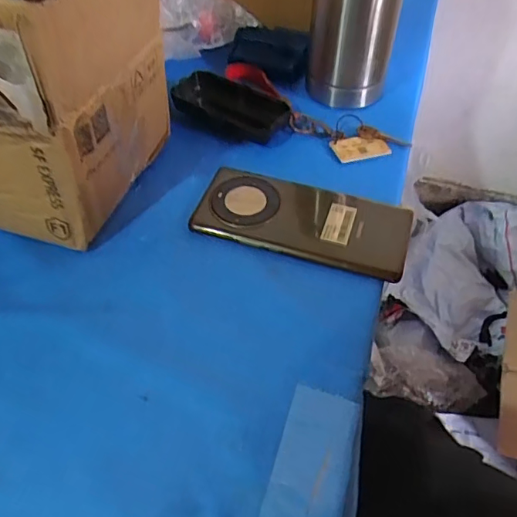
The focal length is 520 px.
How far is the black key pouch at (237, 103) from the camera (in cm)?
48.9
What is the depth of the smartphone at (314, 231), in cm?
40.9
